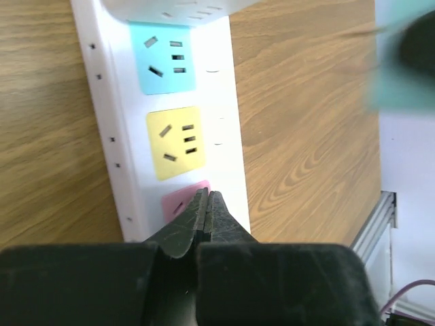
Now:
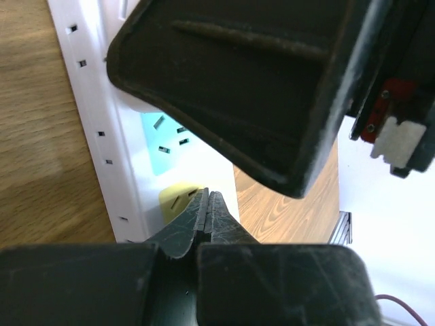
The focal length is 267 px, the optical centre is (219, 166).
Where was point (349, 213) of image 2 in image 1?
[395, 194]
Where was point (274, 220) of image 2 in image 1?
[292, 185]
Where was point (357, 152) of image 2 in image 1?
[402, 122]
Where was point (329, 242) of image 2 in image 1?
[366, 224]
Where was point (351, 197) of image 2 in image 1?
[396, 175]
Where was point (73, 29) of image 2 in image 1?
out of view
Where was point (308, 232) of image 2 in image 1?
[339, 207]
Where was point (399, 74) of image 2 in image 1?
out of view
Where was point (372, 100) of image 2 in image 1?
moved
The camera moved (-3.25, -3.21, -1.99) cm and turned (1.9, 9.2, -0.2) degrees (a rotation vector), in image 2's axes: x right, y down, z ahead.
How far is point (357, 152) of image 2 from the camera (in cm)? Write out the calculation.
Match in image 1: (402, 122)
Lens distortion: small
With the camera's turn undone = (402, 122) rotated by (-1.9, -9.2, 0.2) degrees = (344, 135)
Parallax in y = 135 - 152 = -17 px
Pixels from centre = 135 - 166 = -31 px
Depth = (focal length * move down - pixels from centre * move ahead) / parallax = (267 * (-3.21) - (-31) * (-1.99)) / (-17) = (-857.07 - 61.69) / (-17) = -918.76 / (-17) = 54.0 cm
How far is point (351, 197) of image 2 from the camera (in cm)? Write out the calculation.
Match in image 1: (396, 175)
Lens distortion: small
With the camera's turn undone = (396, 175) rotated by (-1.9, -9.2, 0.2) degrees = (340, 183)
Parallax in y = 183 - 197 = -14 px
Pixels from centre = 183 - 166 = 17 px
Depth = (focal length * move down - pixels from centre * move ahead) / parallax = (267 * (-3.21) - 17 * (-1.99)) / (-14) = (-857.07 - (-33.83)) / (-14) = -823.24 / (-14) = 58.8 cm
